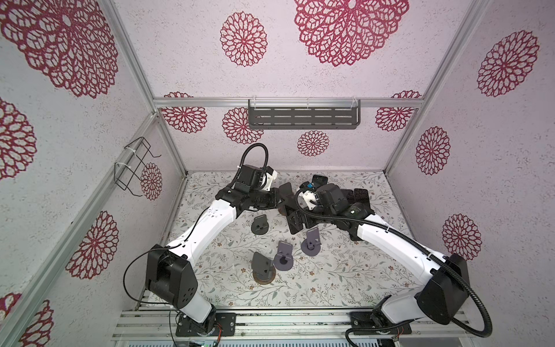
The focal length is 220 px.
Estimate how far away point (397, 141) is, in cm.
113.1
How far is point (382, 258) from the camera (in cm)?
91.7
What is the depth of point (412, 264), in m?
0.461
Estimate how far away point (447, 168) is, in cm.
87.4
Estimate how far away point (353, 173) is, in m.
1.236
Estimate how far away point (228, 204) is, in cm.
56.0
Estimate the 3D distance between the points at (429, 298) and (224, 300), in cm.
65.5
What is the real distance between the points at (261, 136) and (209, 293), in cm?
75.5
